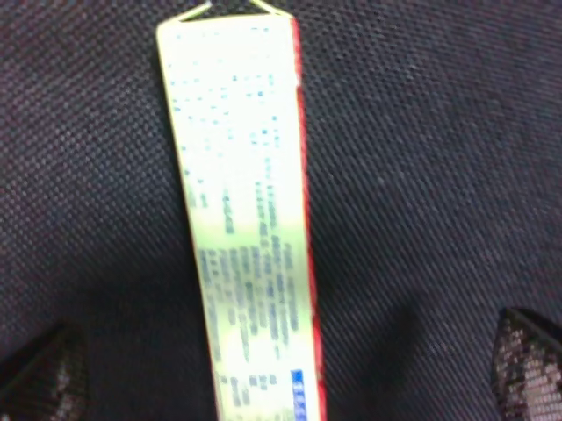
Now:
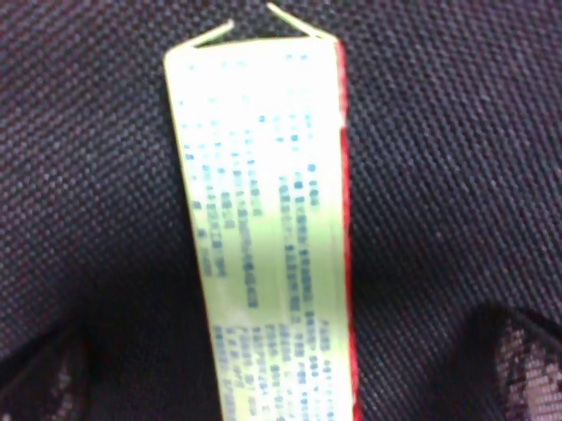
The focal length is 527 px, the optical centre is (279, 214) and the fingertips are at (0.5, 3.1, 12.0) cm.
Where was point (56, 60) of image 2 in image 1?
[67, 33]
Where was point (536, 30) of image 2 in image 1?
[451, 11]
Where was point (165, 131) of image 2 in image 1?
[155, 92]
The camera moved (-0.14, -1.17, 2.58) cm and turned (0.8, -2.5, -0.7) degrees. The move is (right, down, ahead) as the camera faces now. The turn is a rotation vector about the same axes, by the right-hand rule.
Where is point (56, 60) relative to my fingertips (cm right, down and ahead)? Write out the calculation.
Same point in image 1: (67, 33)
Lens distortion: small
Corrected for the turn = (67, 33) rotated by (-0.8, 2.5, 0.7) degrees = (96, 42)
Parallax in x = 96 - 56 = 40 px
Pixels from centre = 96 - 279 = -183 px
Depth = (focal length · move right - pixels from centre · move ahead) / parallax = (527 · (-0.14) - (-183) · 2.58) / 40 = (-73.78 - (-472.14)) / 40 = 398.36 / 40 = 10.0 cm
Right of the camera = (x - centre x) · depth / focal length = (56 - 279) · 10.0 / 527 = -4.2 cm
Down from the camera = (y - centre y) · depth / focal length = (60 - 214) · 10.0 / 527 = -2.9 cm
From the fingertips = (right, down, depth) - fingertips = (-4.2, -2.9, 10.0) - (0.5, 3.1, 12.0) = (-4.7, -6.0, -2.0) cm
Between the fingers? no
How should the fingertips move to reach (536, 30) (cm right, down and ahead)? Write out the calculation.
Same point in image 1: (451, 11)
Lens distortion: small
Corrected for the turn = (451, 11) rotated by (-0.8, 2.5, 0.7) degrees = (478, 19)
Parallax in x = 478 - 536 = -58 px
Pixels from centre = 478 - 279 = 199 px
Depth = (focal length · move right - pixels from centre · move ahead) / parallax = (527 · (-0.14) - 199 · 2.58) / (-58) = (-73.78 - 513.42) / (-58) = -587.2 / (-58) = 10.1 cm
Right of the camera = (x - centre x) · depth / focal length = (536 - 279) · 10.1 / 527 = 4.9 cm
Down from the camera = (y - centre y) · depth / focal length = (30 - 214) · 10.1 / 527 = -3.5 cm
From the fingertips = (right, down, depth) - fingertips = (4.9, -3.5, 10.1) - (0.5, 3.1, 12.0) = (4.4, -6.6, -1.9) cm
Between the fingers? no
